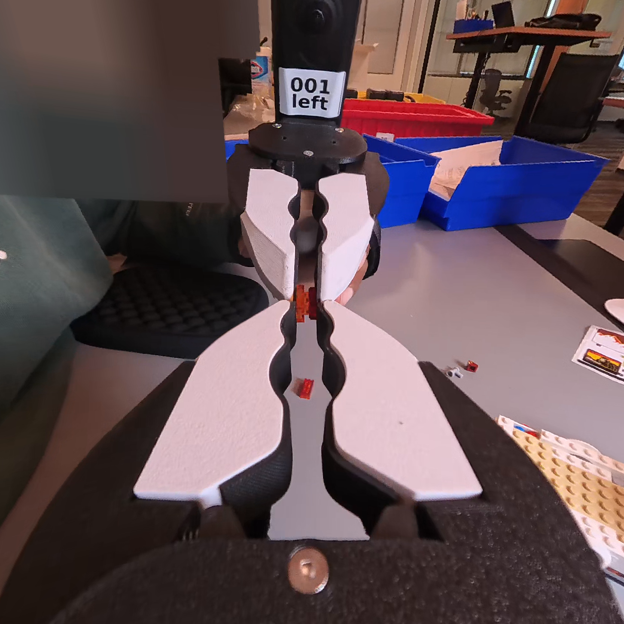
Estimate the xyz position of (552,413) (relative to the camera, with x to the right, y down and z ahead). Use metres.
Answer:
(0.190, 0.081, 0.271)

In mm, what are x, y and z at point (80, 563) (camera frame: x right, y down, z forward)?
(-36, 39, 51)

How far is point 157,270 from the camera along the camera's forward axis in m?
0.385

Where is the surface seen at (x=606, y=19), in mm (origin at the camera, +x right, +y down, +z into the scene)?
(3877, -3845, 4781)

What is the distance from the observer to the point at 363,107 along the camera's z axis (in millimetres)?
943

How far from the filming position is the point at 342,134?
0.225 m

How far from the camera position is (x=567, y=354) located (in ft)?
1.088

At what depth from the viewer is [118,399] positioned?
0.264 meters

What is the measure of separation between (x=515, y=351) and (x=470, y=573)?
33.3 centimetres

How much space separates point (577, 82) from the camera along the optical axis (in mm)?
3162

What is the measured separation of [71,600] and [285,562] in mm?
31

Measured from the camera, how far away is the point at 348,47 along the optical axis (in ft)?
0.637

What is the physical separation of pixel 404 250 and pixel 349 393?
455mm

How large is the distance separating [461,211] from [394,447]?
55.8 centimetres

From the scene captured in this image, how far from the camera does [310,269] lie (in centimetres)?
23.7

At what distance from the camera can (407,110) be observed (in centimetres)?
95.4
